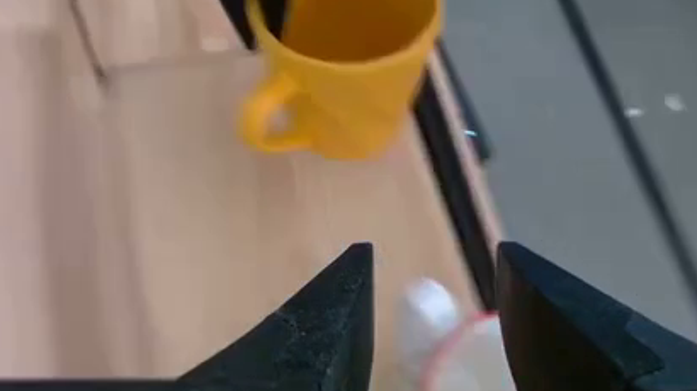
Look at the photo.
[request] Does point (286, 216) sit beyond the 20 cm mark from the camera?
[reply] yep
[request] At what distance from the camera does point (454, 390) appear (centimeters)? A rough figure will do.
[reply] approx. 24 cm
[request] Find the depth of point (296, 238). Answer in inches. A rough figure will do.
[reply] approx. 14 in
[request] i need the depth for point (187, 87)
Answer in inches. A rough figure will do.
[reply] approx. 14 in
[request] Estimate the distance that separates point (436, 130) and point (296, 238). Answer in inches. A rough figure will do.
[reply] approx. 6 in
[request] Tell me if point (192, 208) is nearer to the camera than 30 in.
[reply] yep
